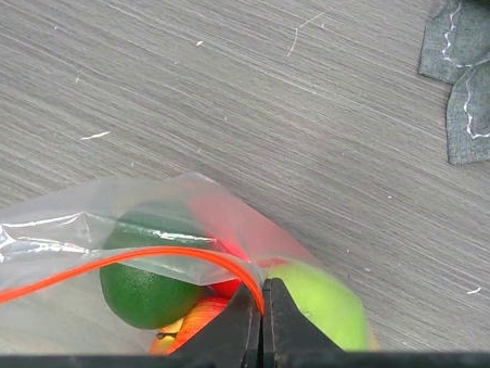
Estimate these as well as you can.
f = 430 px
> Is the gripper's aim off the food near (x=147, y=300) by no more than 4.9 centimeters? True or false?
false
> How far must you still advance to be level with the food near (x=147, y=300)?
4.7 centimeters
